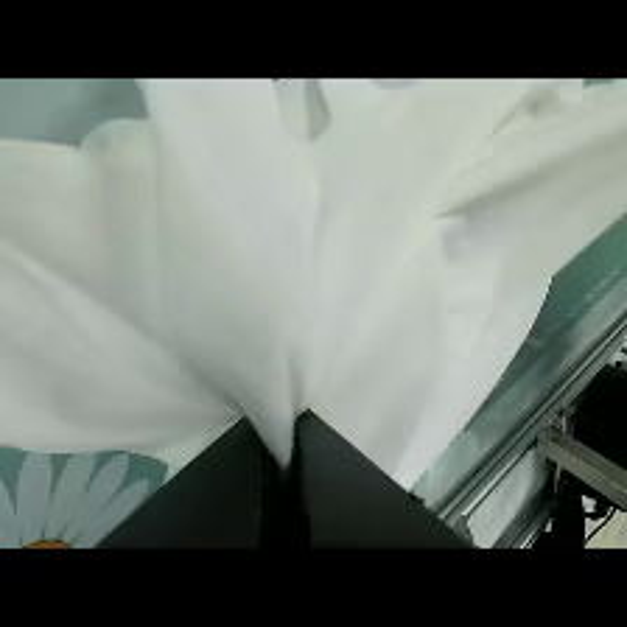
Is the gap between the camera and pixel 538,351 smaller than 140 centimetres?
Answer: yes
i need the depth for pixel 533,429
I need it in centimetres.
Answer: Somewhere near 60.4 centimetres.
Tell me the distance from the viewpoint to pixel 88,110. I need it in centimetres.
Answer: Approximately 23.6 centimetres.
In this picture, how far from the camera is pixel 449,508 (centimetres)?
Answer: 53.2 centimetres from the camera.
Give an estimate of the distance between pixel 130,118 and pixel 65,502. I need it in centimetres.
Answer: Just about 15.4 centimetres.
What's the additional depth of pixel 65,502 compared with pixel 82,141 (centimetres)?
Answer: Approximately 3.8 centimetres.
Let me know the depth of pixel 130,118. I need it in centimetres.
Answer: Looks like 24.4 centimetres.
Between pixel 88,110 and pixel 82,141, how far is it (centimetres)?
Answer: They're about 1.1 centimetres apart.
